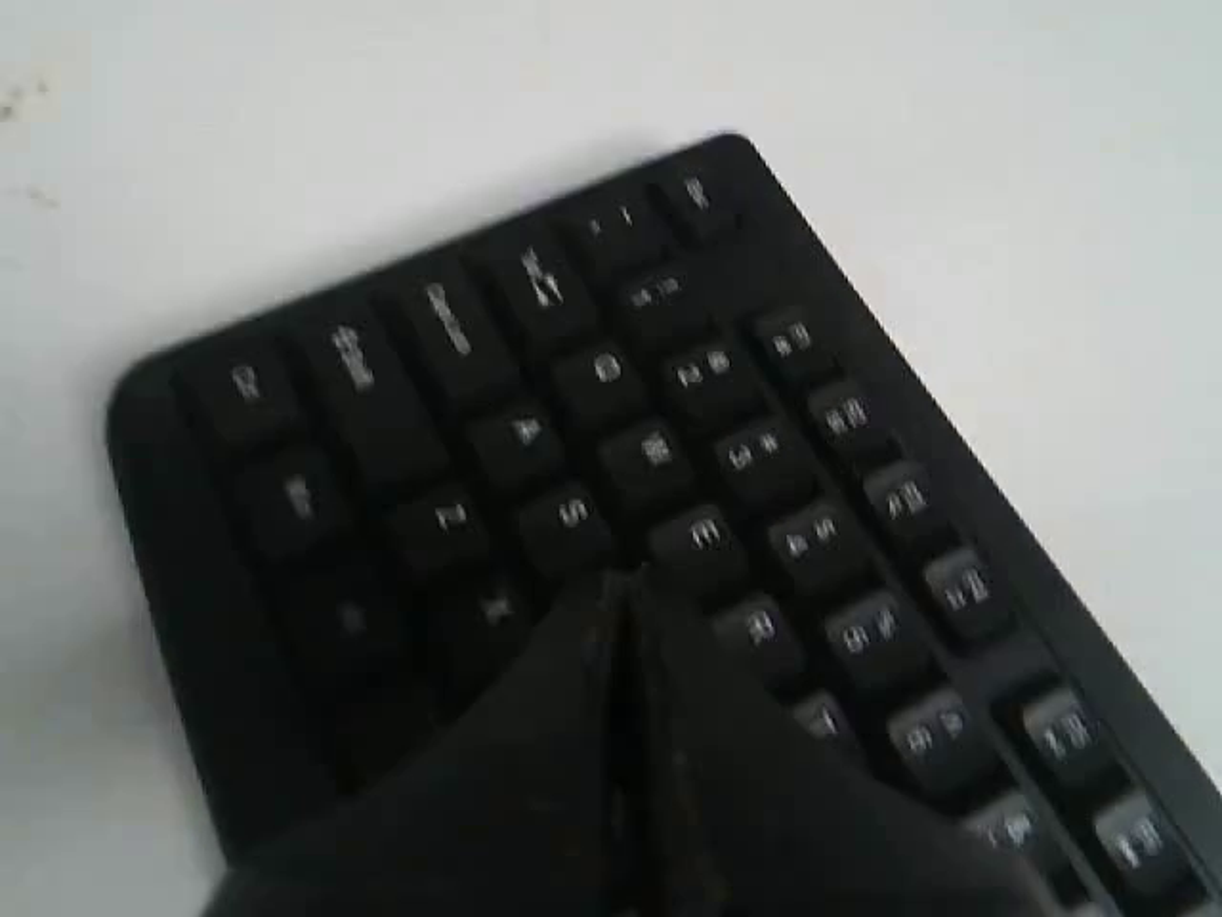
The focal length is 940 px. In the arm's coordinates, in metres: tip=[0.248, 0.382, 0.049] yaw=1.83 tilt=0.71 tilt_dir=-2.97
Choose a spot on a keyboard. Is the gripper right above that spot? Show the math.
Keyboard: at (575, 461)
Going straight down, the gripper lands at: (589, 707)
Gap right in the image ≈ -0.005 m
Gap up in the image ≈ 0.042 m
Image right, in the arm's axes = (cos(yaw), sin(yaw)) = (cos(1.83), sin(1.83)) = (-0.256, 0.967)
Image up, in the arm's axes = (-sin(yaw), cos(yaw)) = (-0.967, -0.256)
Move = gap right × image right + gap up × image up = -0.005 × (-0.256, 0.967) + 0.042 × (-0.967, -0.256) = (-0.039, -0.016) m
Target = tip + move = (0.248, 0.382) + (-0.039, -0.016) = (0.209, 0.366) m
Length of the move = √((-0.039)² + (-0.016)²) = 0.042 m
Lined up (within 0.02 m)? 0.042 ≥ 0.02, so no
